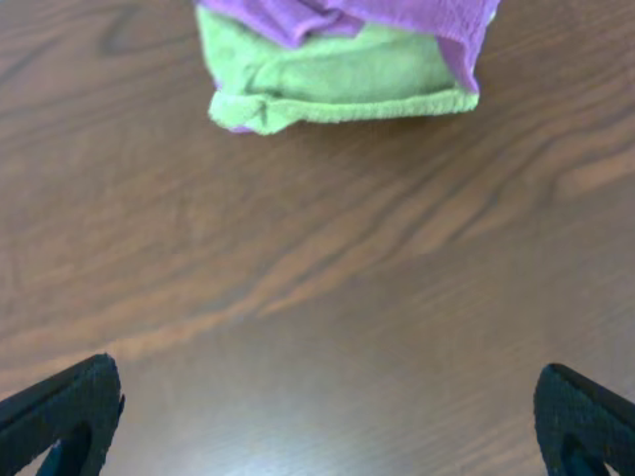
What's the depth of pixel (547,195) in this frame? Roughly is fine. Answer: 0.29 m
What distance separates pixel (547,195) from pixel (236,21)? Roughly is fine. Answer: 0.23 m
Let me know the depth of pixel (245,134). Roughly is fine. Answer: 0.33 m
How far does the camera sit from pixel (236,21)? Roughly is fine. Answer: 0.26 m
